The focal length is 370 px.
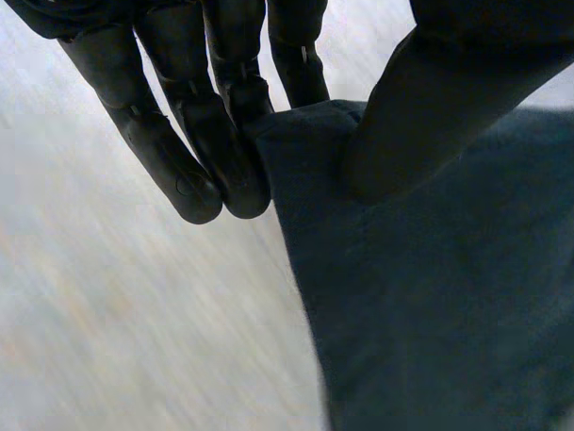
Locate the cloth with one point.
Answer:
(438,276)

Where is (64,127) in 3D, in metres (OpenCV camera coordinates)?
(-0.345, -0.136, 0.573)

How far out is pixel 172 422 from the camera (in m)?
0.543

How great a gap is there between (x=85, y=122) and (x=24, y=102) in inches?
3.46

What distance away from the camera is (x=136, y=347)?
21.91 inches

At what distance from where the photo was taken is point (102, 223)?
0.573 meters

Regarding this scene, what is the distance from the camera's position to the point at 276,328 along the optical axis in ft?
2.017

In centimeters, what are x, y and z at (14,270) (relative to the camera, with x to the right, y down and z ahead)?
(-39.9, 8.0, 53.6)

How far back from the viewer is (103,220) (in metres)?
0.574

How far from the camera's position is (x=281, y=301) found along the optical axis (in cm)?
62.9

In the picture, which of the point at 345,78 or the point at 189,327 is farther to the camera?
the point at 345,78

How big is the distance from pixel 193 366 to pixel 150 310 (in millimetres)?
110

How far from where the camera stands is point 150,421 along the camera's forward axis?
1.764ft

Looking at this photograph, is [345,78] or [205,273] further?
[345,78]

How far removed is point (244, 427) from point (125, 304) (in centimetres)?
26.5

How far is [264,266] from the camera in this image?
633 millimetres

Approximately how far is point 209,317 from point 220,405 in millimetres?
134
